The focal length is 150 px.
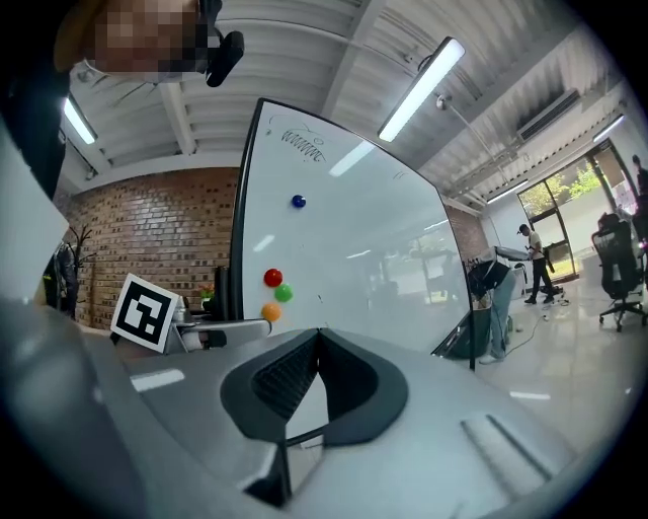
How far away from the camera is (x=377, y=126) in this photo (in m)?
1.30

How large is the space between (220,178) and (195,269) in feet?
2.71

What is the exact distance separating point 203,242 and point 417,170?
2.58 meters

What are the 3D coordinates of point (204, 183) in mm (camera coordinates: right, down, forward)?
(-1082, -636, 1078)

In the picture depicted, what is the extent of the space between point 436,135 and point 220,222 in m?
2.50

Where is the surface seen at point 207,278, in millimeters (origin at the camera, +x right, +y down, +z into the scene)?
(-852, 164, 934)

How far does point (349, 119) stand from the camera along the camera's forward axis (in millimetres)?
1223

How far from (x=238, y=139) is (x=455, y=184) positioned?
3.36 m

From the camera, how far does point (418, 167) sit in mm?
1715

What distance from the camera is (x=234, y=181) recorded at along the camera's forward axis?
1186 millimetres

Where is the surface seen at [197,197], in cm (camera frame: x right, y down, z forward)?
(-108.8, -49.6, 103.6)

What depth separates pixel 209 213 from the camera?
1.05 m

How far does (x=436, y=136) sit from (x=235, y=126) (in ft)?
7.37

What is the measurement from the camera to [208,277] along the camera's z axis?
93.9 cm

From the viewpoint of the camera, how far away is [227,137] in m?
1.19

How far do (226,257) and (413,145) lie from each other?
235.0 cm

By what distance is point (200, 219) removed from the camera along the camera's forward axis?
101.0 cm

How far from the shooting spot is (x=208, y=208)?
105.0 centimetres
